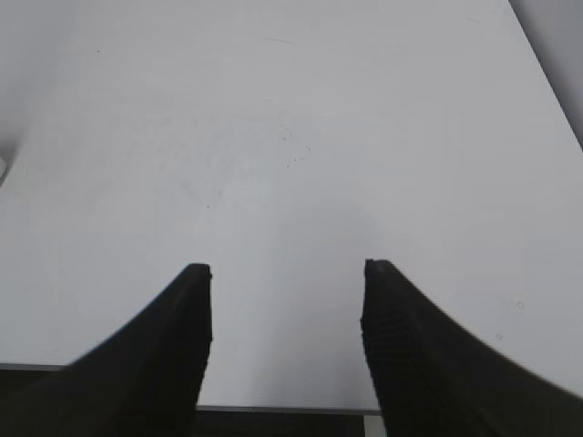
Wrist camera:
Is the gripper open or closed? The gripper is open.
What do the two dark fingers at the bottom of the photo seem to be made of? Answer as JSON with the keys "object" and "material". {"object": "gripper fingers", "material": "black plastic or rubber"}
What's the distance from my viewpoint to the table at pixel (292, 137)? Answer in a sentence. It's roughly 0.475 meters from the lens.
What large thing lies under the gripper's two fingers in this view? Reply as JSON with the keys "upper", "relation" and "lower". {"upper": "gripper fingers", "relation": "above", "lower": "pale flat surface"}
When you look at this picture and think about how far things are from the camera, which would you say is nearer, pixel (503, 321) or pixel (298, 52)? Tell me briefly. Pixel (503, 321), by the look of it.
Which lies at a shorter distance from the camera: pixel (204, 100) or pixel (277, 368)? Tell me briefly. Looks like pixel (277, 368).
